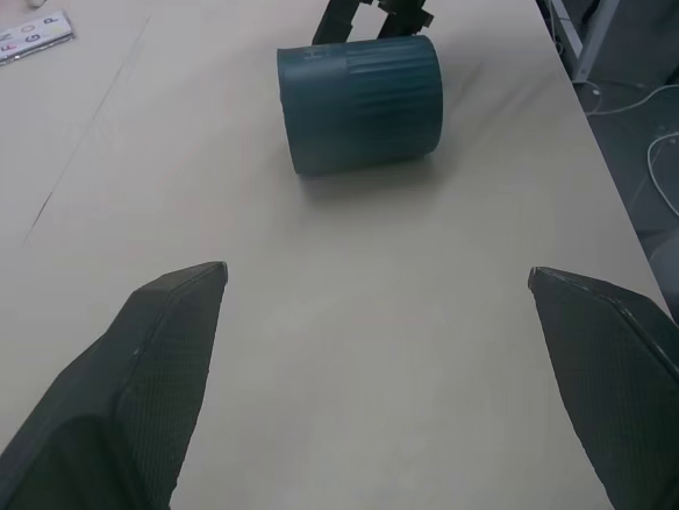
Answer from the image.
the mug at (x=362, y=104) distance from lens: 263 mm.
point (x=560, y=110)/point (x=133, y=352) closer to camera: Point (x=133, y=352).
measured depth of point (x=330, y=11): 321 mm.
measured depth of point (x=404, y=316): 239 mm.
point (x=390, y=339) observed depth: 232 mm.
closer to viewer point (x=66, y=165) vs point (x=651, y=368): Point (x=651, y=368).
